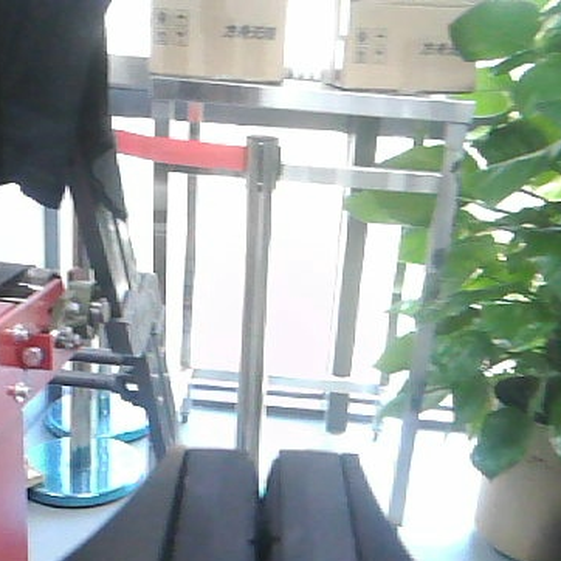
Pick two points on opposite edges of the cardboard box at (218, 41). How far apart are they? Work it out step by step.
Actual size ≈ 24.5 cm
Endpoints: (152, 41), (284, 41)
Size in the image = 284 - 152 = 132 px
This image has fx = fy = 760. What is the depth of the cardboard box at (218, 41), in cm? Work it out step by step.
Distance from the camera = focal length × actual size / size in the image = 760 × 24.5 / 132 = 141.1 cm
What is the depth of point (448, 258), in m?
1.52
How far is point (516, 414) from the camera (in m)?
1.48
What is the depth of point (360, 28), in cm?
142.3
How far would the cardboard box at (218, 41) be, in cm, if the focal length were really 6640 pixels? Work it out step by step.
Distance from the camera = focal length × actual size / size in the image = 6640 × 24.5 / 132 = 1232.4 cm
